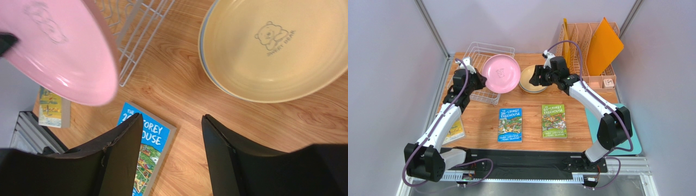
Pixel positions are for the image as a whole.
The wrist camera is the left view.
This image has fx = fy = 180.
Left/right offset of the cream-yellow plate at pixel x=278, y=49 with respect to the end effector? Right by 15.4 centimeters
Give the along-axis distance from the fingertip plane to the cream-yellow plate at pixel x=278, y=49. Roughly 13.3 centimeters
